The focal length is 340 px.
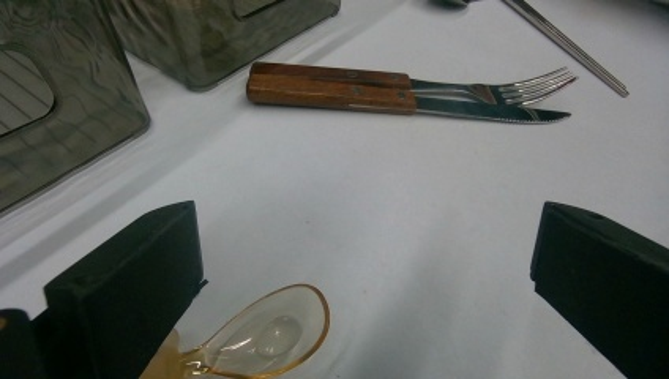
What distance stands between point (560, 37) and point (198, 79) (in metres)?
0.298

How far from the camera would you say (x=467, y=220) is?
166mm

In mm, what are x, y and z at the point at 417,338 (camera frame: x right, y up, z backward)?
(31, -57, -130)

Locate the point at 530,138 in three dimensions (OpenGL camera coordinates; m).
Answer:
(0.120, 0.031, -0.208)

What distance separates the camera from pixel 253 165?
0.570 feet

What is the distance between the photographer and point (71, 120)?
146 millimetres

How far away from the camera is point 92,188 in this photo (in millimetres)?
156

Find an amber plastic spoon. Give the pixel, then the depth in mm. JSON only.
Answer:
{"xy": [270, 335], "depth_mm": 125}

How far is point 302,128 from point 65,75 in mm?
107

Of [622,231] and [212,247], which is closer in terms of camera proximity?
[622,231]

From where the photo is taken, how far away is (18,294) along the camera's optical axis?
0.411 ft

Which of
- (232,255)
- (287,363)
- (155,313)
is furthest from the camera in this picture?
(232,255)

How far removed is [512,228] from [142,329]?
15.9cm

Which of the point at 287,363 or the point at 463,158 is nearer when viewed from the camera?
the point at 287,363

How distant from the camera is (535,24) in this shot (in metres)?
0.302

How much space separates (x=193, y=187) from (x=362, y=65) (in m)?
0.143

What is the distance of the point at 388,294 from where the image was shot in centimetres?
13.9

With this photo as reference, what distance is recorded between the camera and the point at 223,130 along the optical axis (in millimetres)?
187
